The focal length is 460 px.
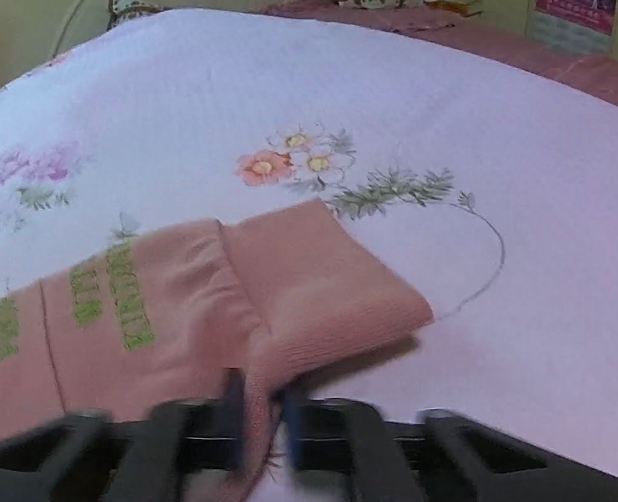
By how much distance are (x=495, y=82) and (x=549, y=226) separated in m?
0.159

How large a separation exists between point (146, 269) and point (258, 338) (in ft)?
0.226

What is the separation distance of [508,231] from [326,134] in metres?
0.124

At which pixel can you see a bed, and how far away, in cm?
(390,97), 30.5 cm

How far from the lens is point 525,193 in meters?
0.222

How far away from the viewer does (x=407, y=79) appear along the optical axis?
325 millimetres

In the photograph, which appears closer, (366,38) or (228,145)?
(228,145)

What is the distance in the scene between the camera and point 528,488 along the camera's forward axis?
2.36 inches

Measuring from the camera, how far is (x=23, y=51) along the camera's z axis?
98.6cm

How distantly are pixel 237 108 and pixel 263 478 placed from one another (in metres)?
0.255

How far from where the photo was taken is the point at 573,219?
0.205 m

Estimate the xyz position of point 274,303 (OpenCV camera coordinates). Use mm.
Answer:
(-13, 20, 176)

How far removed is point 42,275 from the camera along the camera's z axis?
0.678ft

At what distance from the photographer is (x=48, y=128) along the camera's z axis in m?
0.328

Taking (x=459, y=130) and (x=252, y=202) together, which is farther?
(x=459, y=130)

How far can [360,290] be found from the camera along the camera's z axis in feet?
0.575

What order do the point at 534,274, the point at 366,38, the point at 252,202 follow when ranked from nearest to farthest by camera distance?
the point at 534,274
the point at 252,202
the point at 366,38

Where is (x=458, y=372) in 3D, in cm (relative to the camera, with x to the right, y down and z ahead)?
(5.3, 4.2, 15.5)
